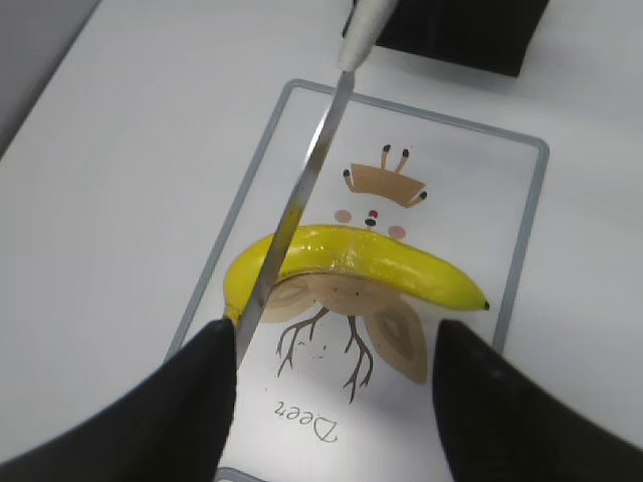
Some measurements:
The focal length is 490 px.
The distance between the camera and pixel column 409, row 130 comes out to 393 millimeters.
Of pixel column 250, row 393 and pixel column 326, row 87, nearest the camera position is pixel column 250, row 393.
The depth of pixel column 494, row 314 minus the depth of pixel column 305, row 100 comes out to -65 millimeters.
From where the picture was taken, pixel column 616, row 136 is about 373 millimeters away.
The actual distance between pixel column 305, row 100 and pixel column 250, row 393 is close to 233 millimeters.
